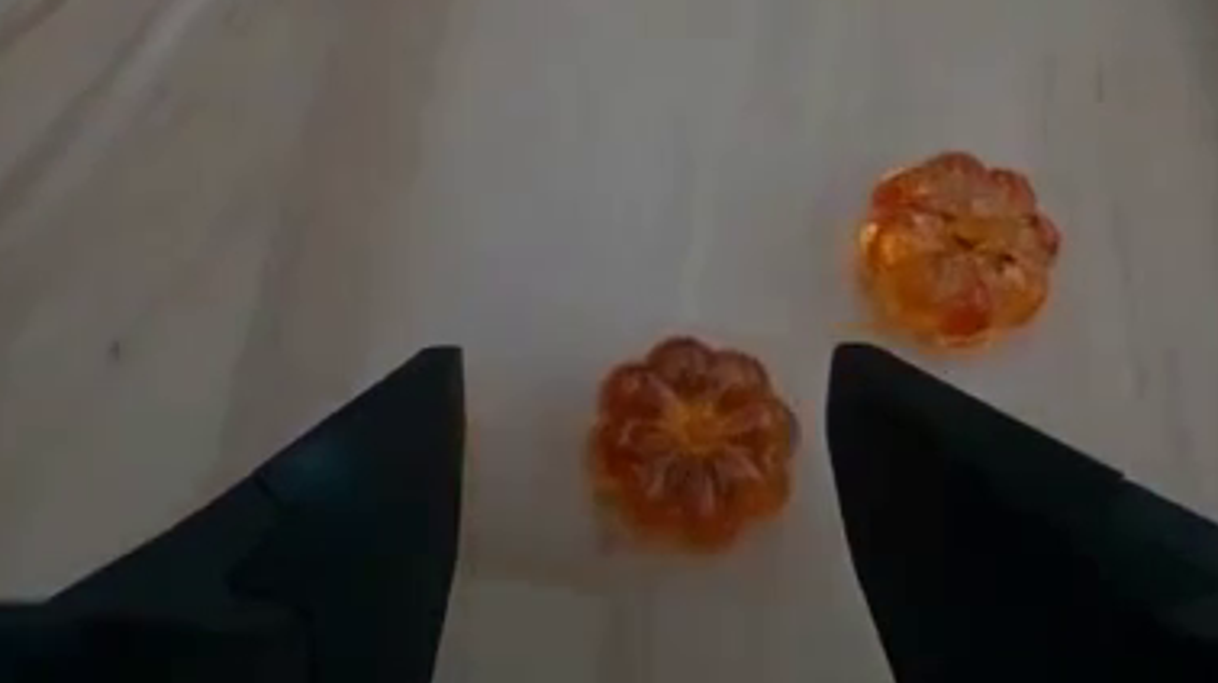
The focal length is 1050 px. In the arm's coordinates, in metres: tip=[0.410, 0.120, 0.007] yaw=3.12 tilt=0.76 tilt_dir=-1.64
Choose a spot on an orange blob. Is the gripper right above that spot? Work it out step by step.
Orange blob: at (694, 442)
Where the gripper would land: (627, 413)
Error right in the picture ≈ 0.007 m
Error up in the picture ≈ -0.004 m
Picture right, in the arm's axes = (cos(yaw), sin(yaw)) = (cos(3.12), sin(3.12)) = (-1.000, 0.022)
Picture up, in the arm's axes = (-sin(yaw), cos(yaw)) = (-0.022, -1.000)
Move = error right × picture right + error up × picture up = 0.007 × (-1.000, 0.022) + (-0.004) × (-0.022, -1.000) = (-0.007, 0.004) m
Target = tip + move = (0.410, 0.120) + (-0.007, 0.004) = (0.403, 0.124) m
Distance to move = √((-0.007)² + 0.004²) = 0.008 m
Lined up (within 0.02 m)? 0.008 < 0.02, so yes
